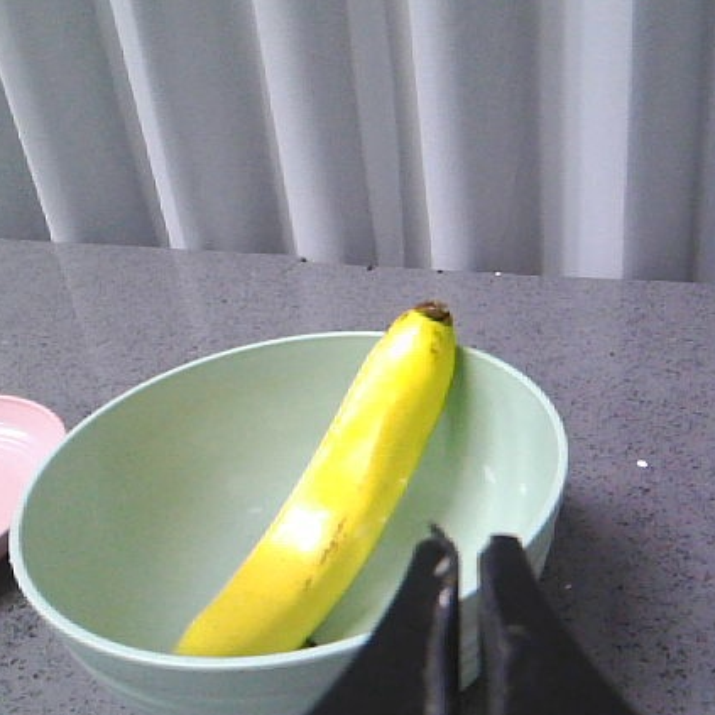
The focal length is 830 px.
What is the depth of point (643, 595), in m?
0.358
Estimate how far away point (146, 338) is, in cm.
61.1
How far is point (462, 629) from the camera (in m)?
0.098
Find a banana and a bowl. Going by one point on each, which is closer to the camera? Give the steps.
Banana: at (323, 533), depth ≈ 31.7 cm
Bowl: at (154, 497), depth ≈ 34.9 cm
Compare the depths: 31.7 < 34.9
Closer: banana
